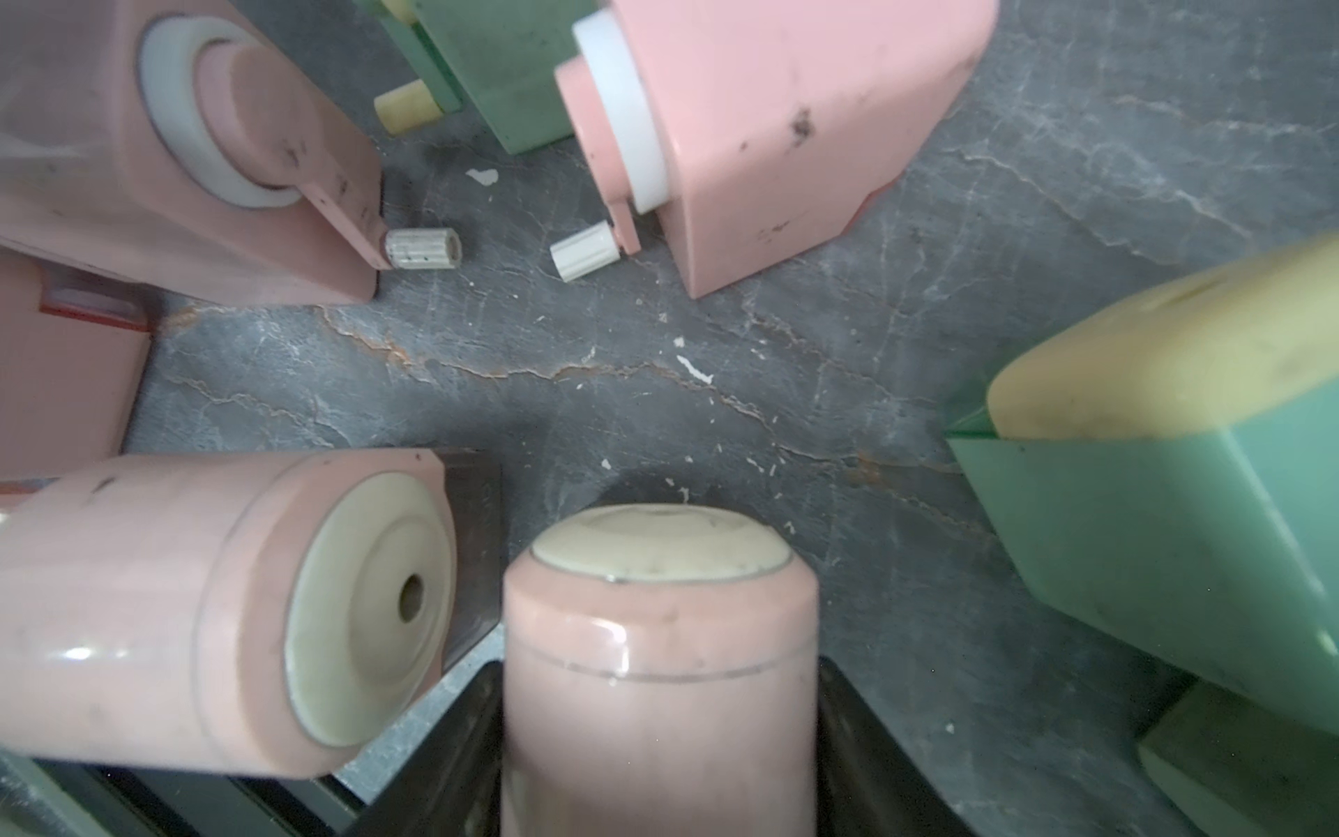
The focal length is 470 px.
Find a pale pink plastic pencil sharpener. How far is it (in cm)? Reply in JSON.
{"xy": [660, 623], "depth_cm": 6.5}
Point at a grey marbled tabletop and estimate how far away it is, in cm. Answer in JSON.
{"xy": [724, 391], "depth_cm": 15.4}
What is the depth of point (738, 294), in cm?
15.5
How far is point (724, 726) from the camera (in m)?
0.06
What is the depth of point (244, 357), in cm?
16.9
